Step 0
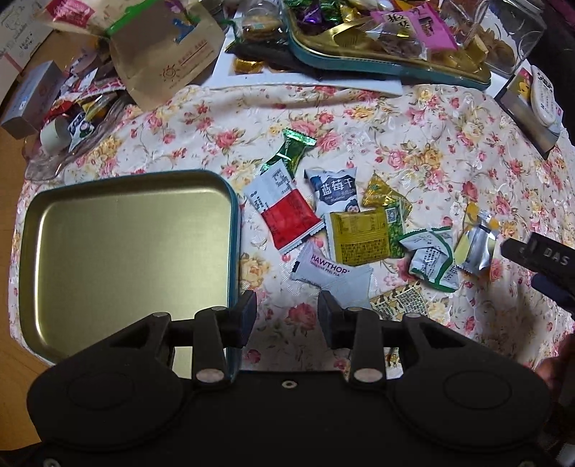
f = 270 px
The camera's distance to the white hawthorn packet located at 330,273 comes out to 21.6 centimeters.
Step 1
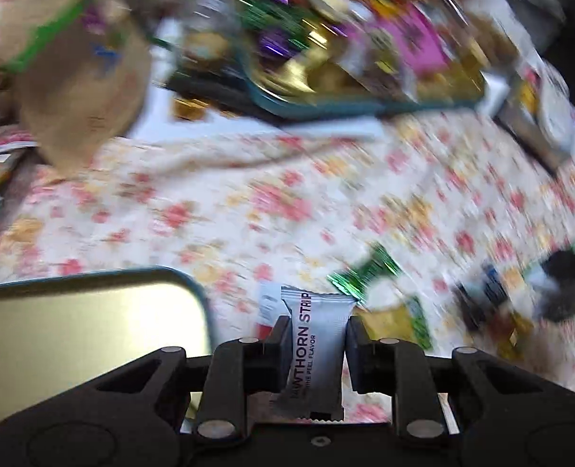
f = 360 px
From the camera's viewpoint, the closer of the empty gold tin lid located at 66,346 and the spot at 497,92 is the empty gold tin lid located at 66,346.
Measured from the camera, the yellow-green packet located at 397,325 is 27.8 centimeters away.
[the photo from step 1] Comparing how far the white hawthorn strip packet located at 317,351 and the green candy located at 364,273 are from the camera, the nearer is the white hawthorn strip packet.
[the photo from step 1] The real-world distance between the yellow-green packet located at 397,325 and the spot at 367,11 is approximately 31.0 centimeters.
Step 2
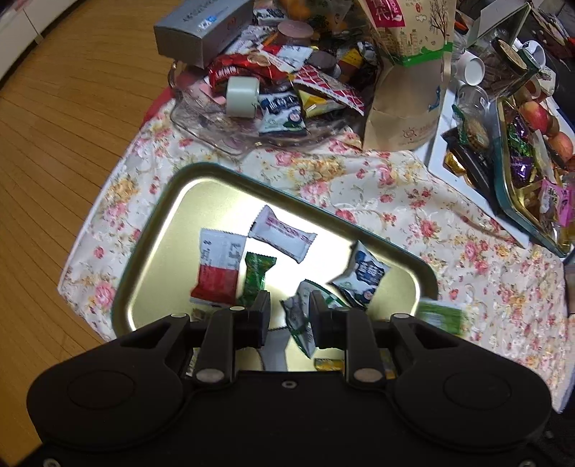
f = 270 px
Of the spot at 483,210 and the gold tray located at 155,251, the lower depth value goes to the gold tray located at 155,251.
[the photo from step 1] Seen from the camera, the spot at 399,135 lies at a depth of 33.4 centimeters.
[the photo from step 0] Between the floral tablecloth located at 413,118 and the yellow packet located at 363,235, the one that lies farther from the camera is the floral tablecloth.
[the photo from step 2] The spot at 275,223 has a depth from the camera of 26.2 centimeters.
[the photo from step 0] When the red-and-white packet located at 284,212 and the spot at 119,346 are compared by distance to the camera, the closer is the spot at 119,346.
